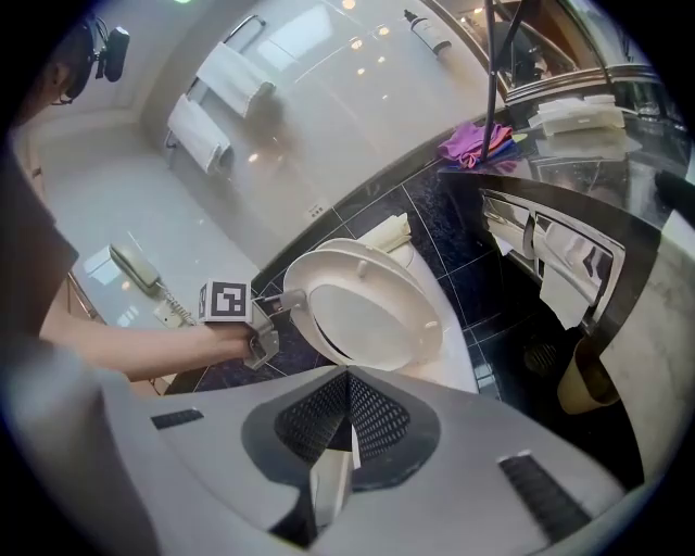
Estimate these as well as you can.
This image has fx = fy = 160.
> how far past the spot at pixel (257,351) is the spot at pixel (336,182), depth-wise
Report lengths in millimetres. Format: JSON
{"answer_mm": 232}
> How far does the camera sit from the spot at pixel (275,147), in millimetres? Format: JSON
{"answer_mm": 417}
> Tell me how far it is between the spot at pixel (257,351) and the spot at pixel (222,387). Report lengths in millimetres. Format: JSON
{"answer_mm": 351}
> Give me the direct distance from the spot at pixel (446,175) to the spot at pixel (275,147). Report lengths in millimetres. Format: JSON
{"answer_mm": 539}
